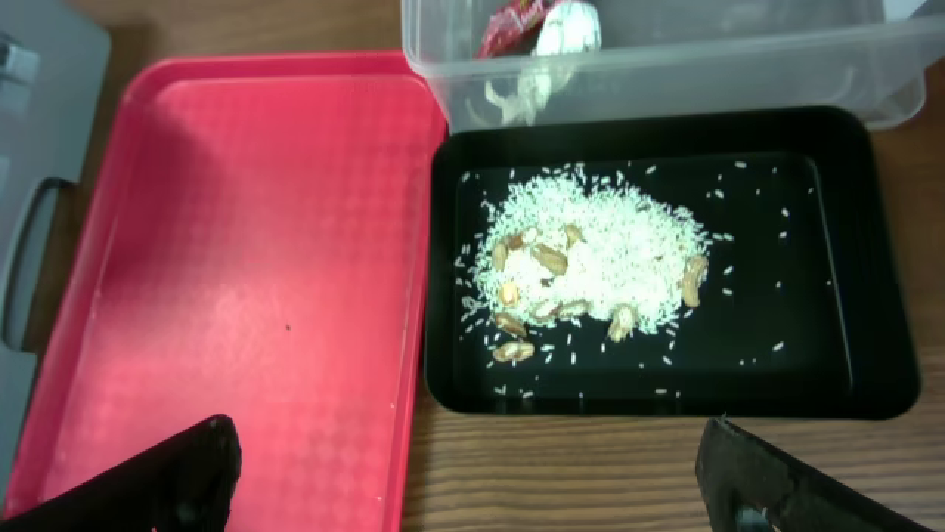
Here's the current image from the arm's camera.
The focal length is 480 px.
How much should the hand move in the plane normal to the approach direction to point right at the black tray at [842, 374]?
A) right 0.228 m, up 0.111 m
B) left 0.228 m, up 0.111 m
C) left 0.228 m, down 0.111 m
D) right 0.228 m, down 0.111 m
D
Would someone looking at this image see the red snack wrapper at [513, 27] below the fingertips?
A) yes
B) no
B
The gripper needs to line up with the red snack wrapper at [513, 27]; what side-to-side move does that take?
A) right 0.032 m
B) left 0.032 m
A
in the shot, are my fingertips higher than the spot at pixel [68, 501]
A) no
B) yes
B
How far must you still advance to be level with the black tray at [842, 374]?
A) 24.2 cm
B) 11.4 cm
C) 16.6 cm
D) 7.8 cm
C
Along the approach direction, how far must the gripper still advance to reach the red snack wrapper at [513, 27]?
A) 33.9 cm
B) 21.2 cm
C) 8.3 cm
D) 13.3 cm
A
